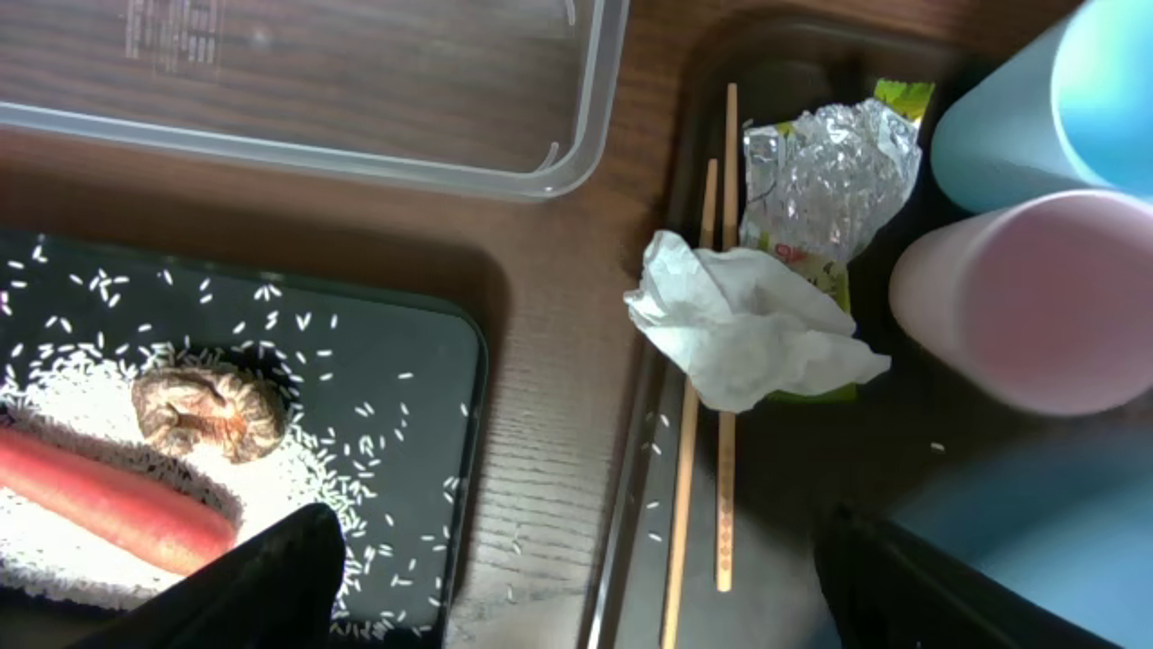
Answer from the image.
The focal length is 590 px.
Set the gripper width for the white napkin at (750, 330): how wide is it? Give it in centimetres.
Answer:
6.3 cm
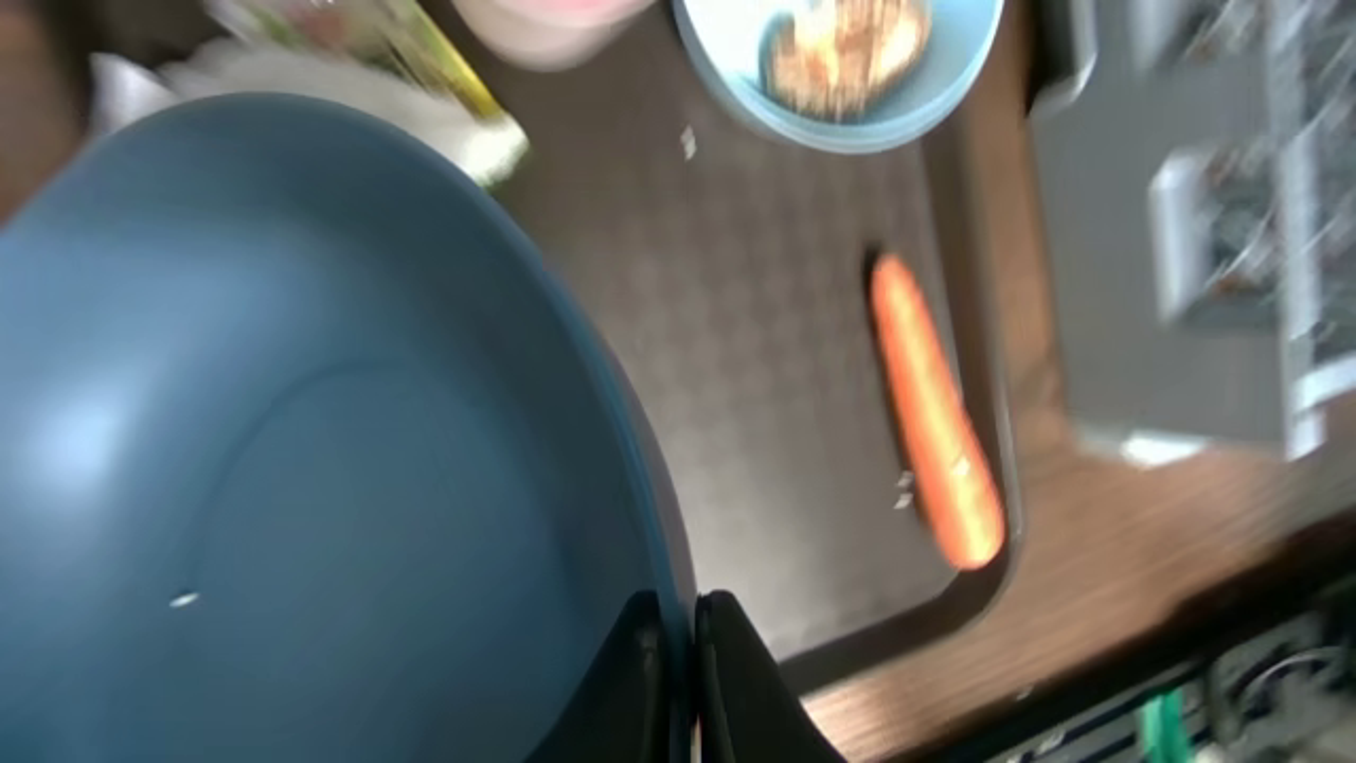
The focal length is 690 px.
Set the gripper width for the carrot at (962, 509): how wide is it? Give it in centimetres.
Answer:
2.6 cm
